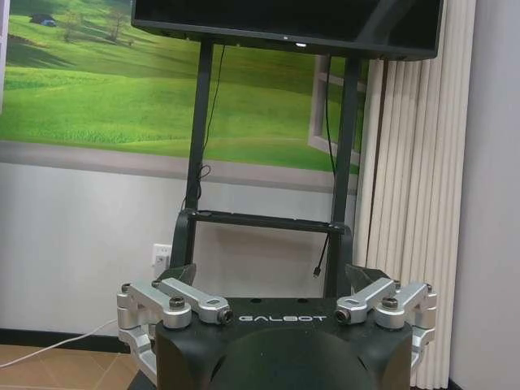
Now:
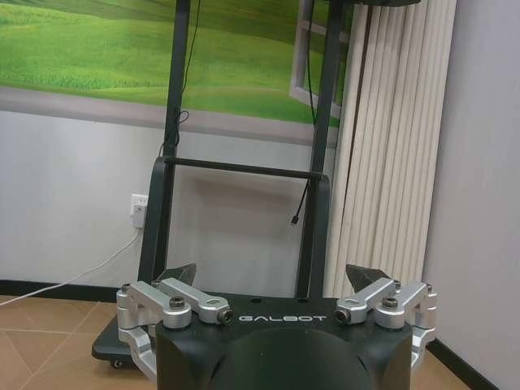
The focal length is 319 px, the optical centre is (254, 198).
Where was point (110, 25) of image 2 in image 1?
[136, 83]
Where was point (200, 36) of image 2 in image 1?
[221, 90]
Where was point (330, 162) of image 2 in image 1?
[351, 209]
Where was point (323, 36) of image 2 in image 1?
[341, 86]
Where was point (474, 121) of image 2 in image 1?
[498, 170]
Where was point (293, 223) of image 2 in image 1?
[315, 274]
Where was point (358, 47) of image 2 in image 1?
[376, 98]
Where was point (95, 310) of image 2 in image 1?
[115, 363]
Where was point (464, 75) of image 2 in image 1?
[484, 124]
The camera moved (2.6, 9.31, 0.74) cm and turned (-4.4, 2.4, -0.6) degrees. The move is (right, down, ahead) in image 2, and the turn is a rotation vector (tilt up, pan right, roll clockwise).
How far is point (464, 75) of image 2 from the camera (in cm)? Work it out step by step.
Match in image 1: (484, 124)
Lens distortion: small
Without the rotation = (484, 124) rotated by (4.4, -2.4, 0.6) degrees = (470, 103)
Shift in y = 103 - 75 = 28 px
Pixels from centre = 103 - 198 = -95 px
Depth = (focal length * move down - pixels from centre * move ahead) / shift = (319 * 9.31 - (-95) * 0.74) / 28 = (2969.89 - (-70.3)) / 28 = 3040.19 / 28 = 108.6 cm
